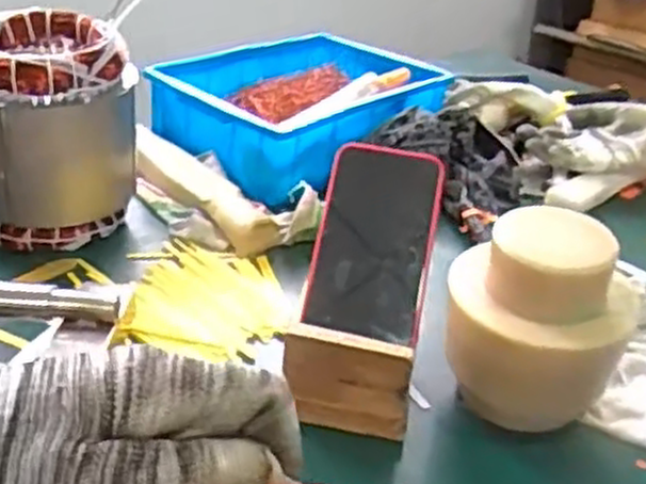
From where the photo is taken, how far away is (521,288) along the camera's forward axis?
20.47 inches

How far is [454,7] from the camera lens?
1.888 m

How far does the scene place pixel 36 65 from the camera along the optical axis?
59.5 centimetres

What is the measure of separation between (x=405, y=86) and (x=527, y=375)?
43.9cm

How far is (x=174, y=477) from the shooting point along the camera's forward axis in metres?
0.226

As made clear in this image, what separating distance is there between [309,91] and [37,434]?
0.728m

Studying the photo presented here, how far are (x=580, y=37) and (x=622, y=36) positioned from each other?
0.282 ft

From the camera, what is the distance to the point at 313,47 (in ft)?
3.243

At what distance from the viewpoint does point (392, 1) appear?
5.891 ft

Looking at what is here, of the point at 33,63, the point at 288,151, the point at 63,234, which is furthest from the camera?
the point at 288,151

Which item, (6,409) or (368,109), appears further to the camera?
(368,109)

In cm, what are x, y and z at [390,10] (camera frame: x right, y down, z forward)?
(13.9, -48.5, 181.0)

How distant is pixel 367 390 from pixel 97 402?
12.10 inches

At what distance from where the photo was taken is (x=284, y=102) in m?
0.894

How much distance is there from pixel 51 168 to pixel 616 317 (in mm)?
512

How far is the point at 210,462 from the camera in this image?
0.233 metres

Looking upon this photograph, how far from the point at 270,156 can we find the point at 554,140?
12.10 inches

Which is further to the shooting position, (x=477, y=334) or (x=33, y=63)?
(x=33, y=63)

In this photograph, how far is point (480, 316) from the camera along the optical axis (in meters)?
0.525

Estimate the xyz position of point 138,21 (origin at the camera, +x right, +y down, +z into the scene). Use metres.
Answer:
(-0.365, -0.434, 1.645)

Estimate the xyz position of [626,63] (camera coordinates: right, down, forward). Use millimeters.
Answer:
(613, -362, 1804)

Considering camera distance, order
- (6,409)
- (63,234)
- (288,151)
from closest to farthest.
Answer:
(6,409)
(63,234)
(288,151)

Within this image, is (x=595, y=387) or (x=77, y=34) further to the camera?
(x=77, y=34)
